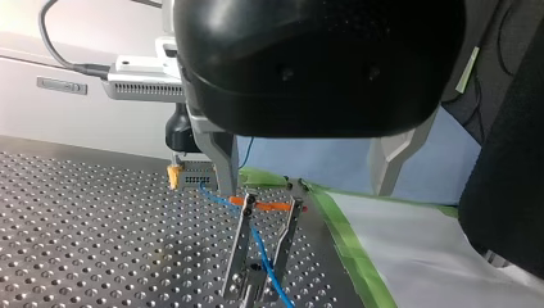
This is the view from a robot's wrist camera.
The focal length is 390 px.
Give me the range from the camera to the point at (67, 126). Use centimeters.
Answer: ~101.6 cm.
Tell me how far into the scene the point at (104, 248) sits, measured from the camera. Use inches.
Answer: ~15.5 in.
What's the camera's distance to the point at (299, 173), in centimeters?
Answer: ~76.8 cm.
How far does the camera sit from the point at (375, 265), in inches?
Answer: ~19.6 in.
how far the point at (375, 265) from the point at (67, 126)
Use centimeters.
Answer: ~87.7 cm.
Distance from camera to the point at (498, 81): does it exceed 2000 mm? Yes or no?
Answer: No.
